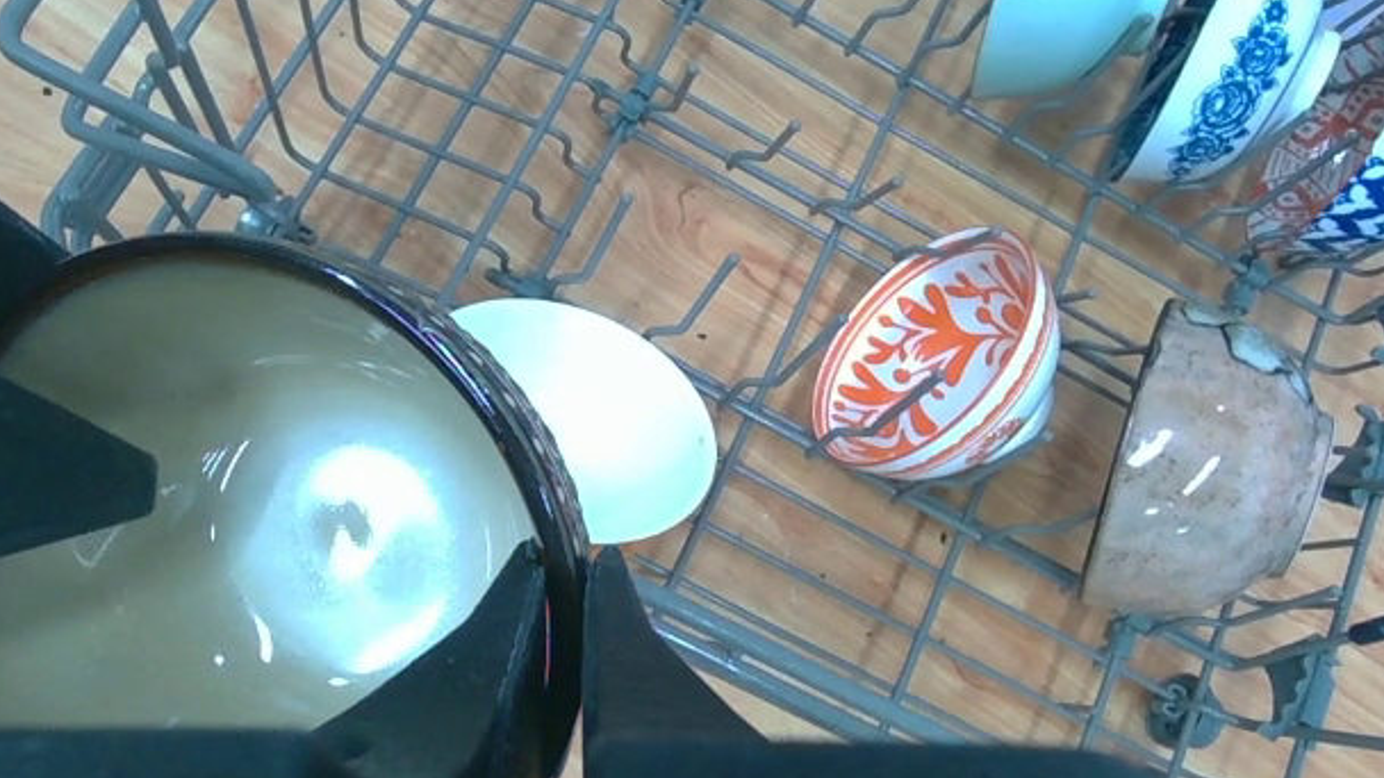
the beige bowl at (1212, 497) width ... 7 cm
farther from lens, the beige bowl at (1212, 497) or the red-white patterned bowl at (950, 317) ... the red-white patterned bowl
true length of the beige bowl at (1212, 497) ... 11 cm
